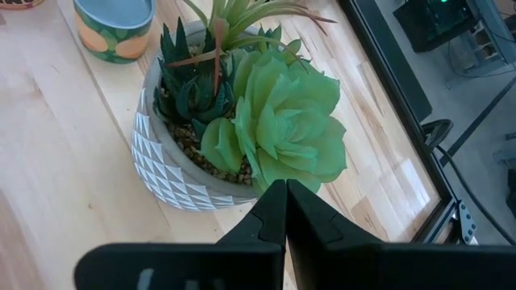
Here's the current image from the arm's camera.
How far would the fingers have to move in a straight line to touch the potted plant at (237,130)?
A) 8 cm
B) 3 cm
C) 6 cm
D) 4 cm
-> D)
